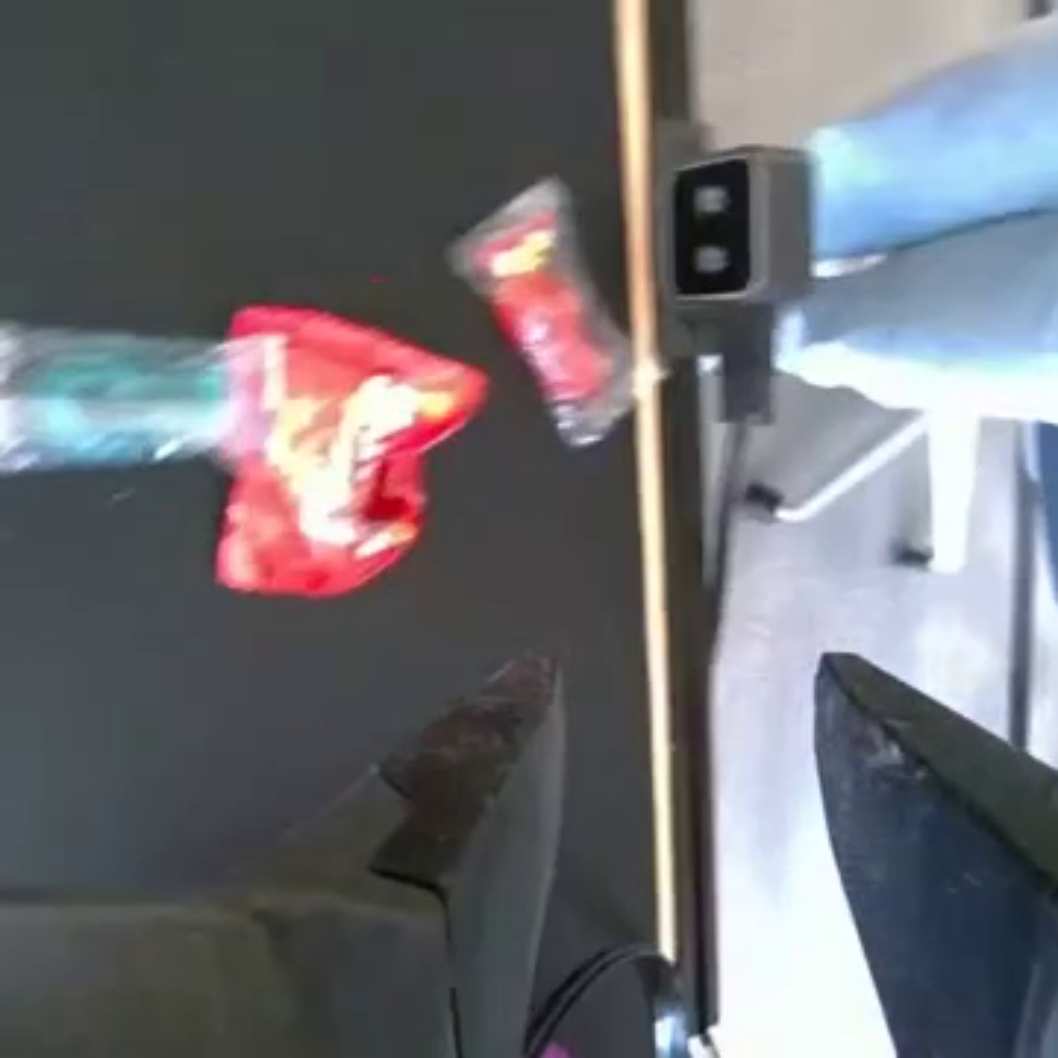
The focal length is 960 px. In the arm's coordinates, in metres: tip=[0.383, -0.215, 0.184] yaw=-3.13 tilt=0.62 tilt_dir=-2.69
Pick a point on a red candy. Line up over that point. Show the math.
Red candy: pixel (327, 442)
Where the gripper would land: (292, 554)
Offset right in the picture ≈ 0.009 m
Offset up in the picture ≈ 0.031 m
Picture right, in the arm's axes = (cos(yaw), sin(yaw)) = (cos(-3.13), sin(-3.13)) = (-1.000, -0.012)
Picture up, in the arm's axes = (-sin(yaw), cos(yaw)) = (0.012, -1.000)
Move = offset right × picture right + offset up × picture up = 0.009 × (-1.000, -0.012) + 0.031 × (0.012, -1.000) = (-0.009, -0.031) m
Goal = tip + move = (0.383, -0.215) + (-0.009, -0.031) = (0.374, -0.246) m
Length of the move = √((-0.009)² + (-0.031)²) = 0.032 m
Lined up already (within 0.02 m)? 0.032 ≥ 0.02, so no
